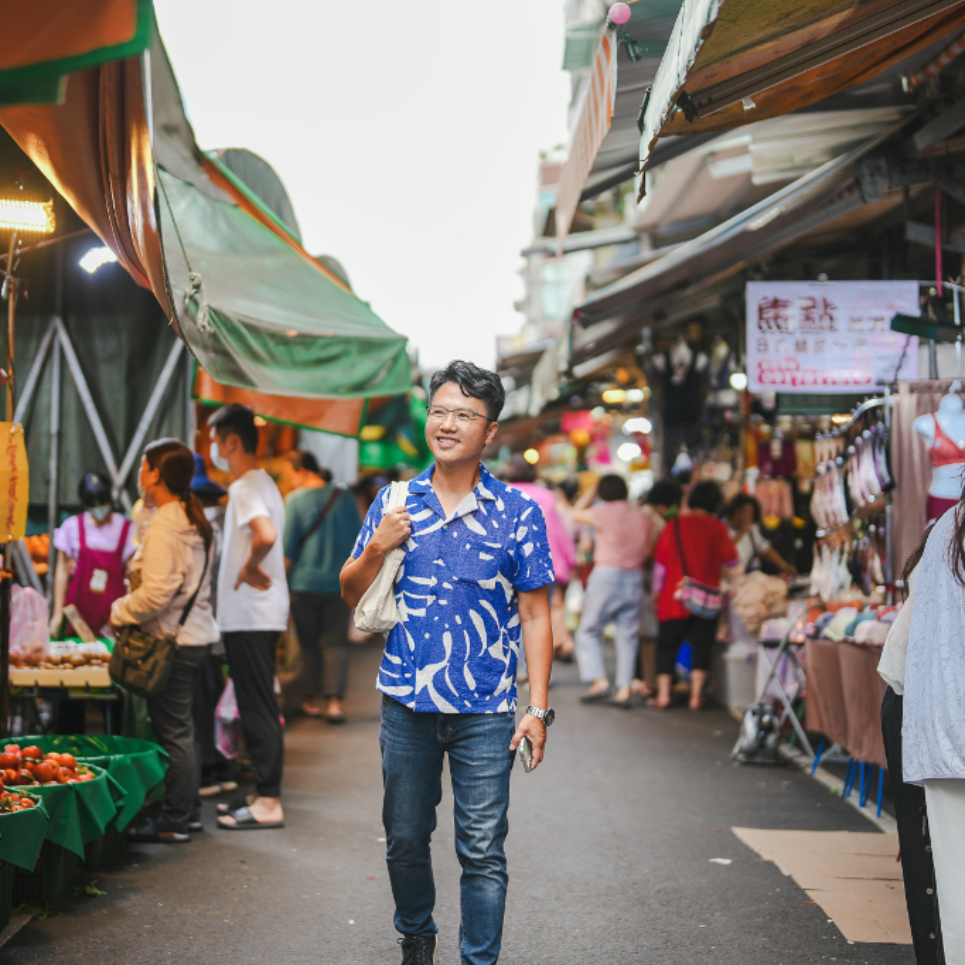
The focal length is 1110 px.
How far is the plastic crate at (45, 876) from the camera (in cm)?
493.8
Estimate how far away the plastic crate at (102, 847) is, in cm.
555.5
